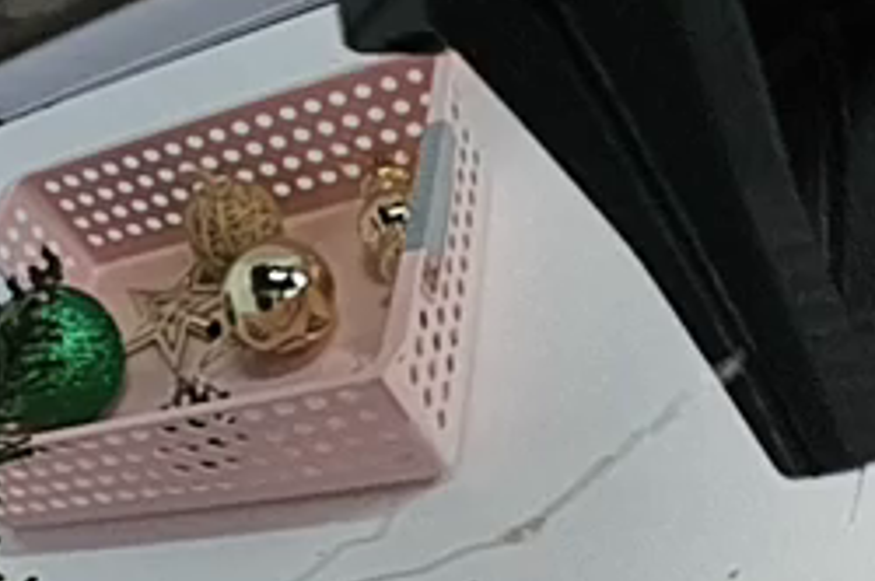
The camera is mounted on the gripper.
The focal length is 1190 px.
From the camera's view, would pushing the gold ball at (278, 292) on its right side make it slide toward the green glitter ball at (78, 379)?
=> yes
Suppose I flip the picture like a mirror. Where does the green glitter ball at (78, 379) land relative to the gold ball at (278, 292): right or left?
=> right
